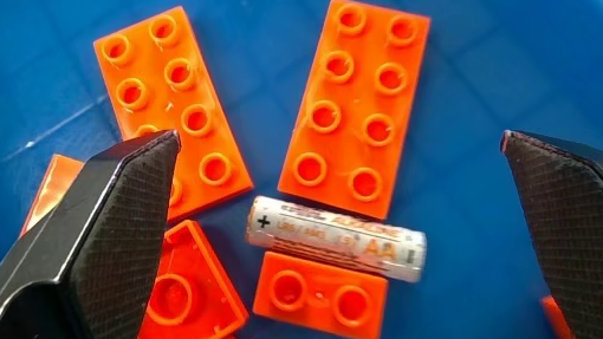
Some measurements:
- width across the battery at <329, 238>: 1.3 cm.
- the battery at <329, 238> maximum length: 4.7 cm.
- the orange brick at <350, 131> camera range: 13.6 cm.
- the orange brick at <350, 131> span: 6.3 cm.
- estimated width of the orange brick at <350, 131>: 3.1 cm.
- the battery at <329, 238> observed depth: 12.2 cm.
